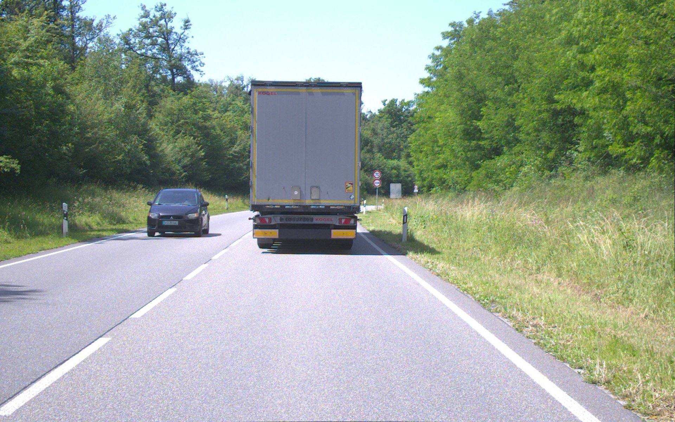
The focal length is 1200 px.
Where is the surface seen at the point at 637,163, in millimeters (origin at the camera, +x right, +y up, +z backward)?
(9174, 1306, -36609)

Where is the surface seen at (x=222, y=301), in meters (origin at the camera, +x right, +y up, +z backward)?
(-1.51, -1.25, -16.07)

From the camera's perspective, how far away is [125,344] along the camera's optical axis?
11601 mm

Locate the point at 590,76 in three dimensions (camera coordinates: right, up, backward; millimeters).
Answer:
(8669, 4384, -40969)

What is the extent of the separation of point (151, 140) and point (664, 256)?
62.7 metres

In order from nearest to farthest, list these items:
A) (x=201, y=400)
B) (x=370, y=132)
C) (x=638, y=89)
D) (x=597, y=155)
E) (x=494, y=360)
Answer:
(x=201, y=400) < (x=494, y=360) < (x=370, y=132) < (x=638, y=89) < (x=597, y=155)

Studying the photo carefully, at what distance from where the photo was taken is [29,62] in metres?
50.3

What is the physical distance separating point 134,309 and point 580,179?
2980 centimetres

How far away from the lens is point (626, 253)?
18.8 metres

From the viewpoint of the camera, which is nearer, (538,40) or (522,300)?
(522,300)

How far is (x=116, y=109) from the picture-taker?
76.1m

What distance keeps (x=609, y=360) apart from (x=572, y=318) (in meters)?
4.27

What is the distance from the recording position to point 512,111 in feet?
179

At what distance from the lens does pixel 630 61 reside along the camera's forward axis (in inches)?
1272

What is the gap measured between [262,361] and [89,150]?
55.5m

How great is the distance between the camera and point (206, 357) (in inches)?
424

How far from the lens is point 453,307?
50.8 ft

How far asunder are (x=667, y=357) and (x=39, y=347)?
5788 millimetres

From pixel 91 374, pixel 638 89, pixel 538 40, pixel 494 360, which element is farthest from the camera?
pixel 538 40

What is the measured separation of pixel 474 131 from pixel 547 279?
41.0 meters

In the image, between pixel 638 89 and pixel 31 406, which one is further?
pixel 638 89

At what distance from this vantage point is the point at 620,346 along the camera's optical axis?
11479 millimetres
